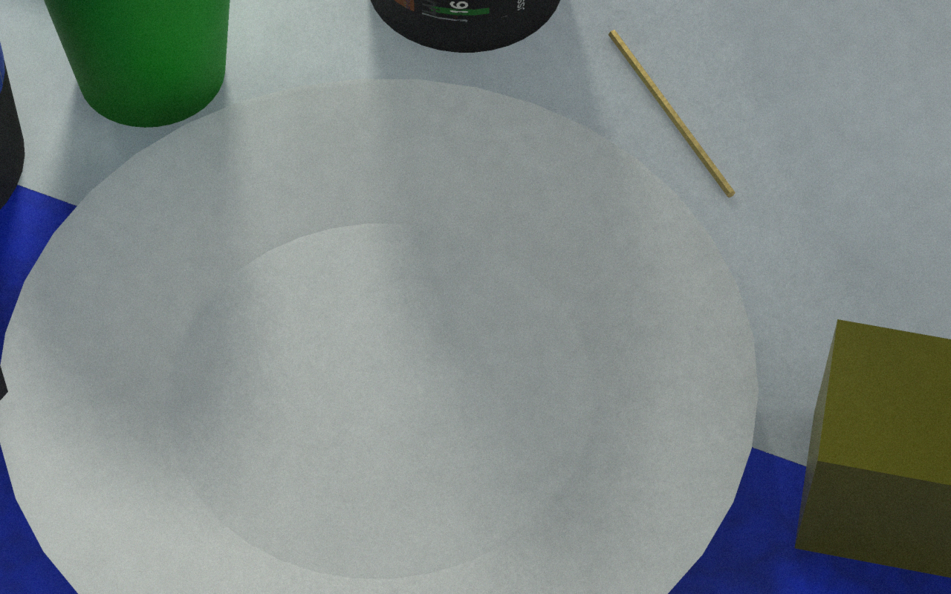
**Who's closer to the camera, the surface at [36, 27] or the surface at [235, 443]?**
surface at [235, 443]

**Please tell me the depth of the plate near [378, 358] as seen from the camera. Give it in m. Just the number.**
0.651

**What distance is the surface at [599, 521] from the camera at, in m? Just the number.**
0.613

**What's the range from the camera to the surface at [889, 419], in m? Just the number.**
0.589

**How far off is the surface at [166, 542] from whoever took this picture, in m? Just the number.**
0.607

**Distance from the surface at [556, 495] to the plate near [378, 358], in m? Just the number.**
0.070

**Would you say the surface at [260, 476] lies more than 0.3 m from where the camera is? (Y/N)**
Y.

